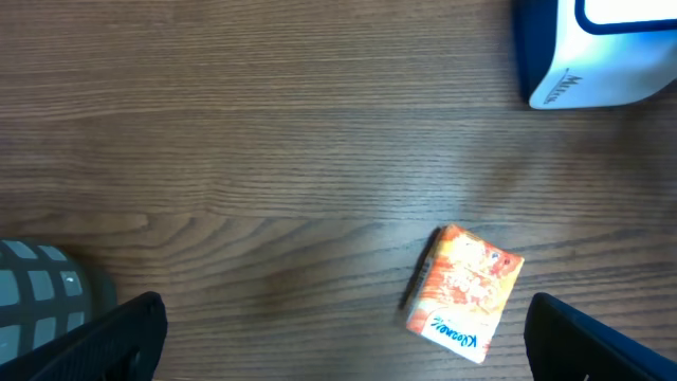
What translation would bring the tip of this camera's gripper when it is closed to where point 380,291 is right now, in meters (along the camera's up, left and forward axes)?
(-0.040, -0.031, 0.158)

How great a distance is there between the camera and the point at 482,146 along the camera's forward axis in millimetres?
265

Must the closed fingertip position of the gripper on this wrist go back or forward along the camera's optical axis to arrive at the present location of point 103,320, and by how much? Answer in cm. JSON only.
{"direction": "back", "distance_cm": 2.0}

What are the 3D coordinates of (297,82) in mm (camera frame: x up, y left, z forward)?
(92, 35, 287)

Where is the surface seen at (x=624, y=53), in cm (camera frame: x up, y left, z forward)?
(8.4, -17.4, 20.7)

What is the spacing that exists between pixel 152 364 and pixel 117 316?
0.02 m

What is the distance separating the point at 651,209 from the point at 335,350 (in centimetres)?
25.1

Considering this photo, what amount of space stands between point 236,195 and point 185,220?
46 millimetres

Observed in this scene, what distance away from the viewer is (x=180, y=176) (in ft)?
0.92

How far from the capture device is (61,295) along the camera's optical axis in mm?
207

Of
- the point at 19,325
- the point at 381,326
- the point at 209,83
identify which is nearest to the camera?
the point at 19,325

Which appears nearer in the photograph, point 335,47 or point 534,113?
point 534,113

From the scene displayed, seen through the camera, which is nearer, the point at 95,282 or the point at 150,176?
the point at 95,282

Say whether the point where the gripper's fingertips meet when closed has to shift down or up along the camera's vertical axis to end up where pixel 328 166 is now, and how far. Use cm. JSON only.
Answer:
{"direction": "up", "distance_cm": 5.3}

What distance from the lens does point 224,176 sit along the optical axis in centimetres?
27.8

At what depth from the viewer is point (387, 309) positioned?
250 millimetres

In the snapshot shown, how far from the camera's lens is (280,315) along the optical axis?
0.26m

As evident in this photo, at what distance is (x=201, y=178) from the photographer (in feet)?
0.92

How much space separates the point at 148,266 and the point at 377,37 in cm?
26.3

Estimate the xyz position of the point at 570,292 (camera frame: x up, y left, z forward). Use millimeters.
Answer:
(-72, -164, 242)

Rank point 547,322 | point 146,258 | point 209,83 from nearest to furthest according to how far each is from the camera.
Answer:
point 547,322, point 146,258, point 209,83

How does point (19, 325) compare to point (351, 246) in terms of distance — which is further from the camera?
point (351, 246)

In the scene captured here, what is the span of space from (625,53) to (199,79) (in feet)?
1.01

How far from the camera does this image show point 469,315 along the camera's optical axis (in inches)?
8.49

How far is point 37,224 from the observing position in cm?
28.4

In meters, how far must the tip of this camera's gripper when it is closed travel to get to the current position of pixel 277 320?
0.18

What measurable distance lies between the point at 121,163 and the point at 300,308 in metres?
0.19
